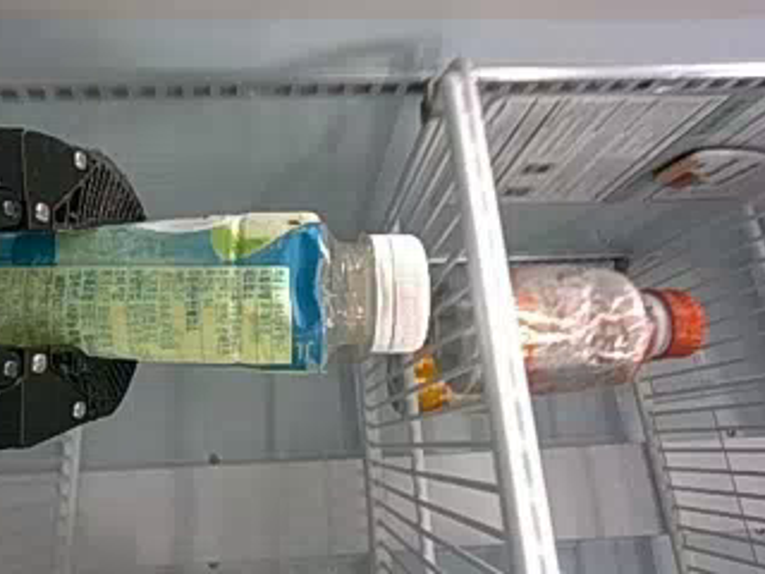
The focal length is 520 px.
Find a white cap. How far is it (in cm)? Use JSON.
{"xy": [402, 290], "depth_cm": 14.2}
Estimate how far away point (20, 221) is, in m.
0.13
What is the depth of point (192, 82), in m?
0.27
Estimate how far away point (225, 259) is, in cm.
15.4
